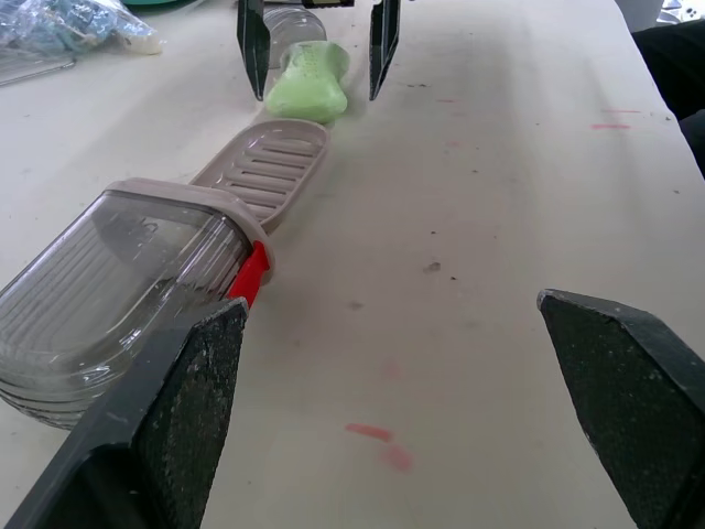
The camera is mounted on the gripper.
From the camera, how far is the surface at (x=562, y=293), in cm? A rough figure will do.

10

From the camera, how far is the surface at (x=80, y=219), in cm? A rough figure will do.

15

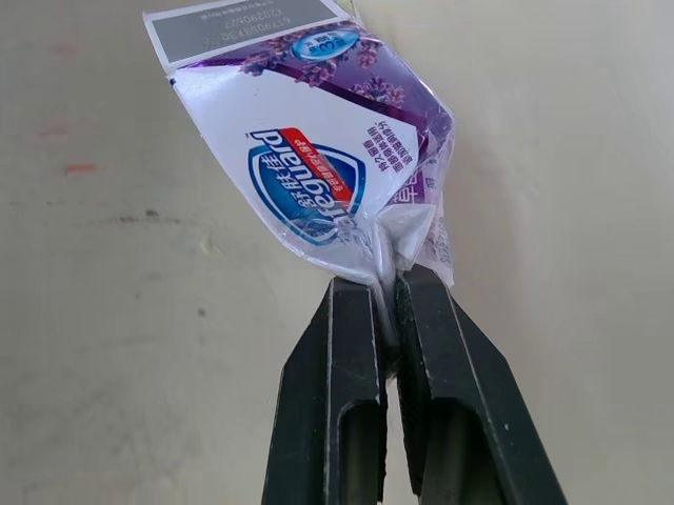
From the camera, how far is the surface at (x=350, y=258), in cm? A rough figure will do.

9

From the camera, how far is the surface at (x=43, y=487), in cm? A rough figure will do.

12

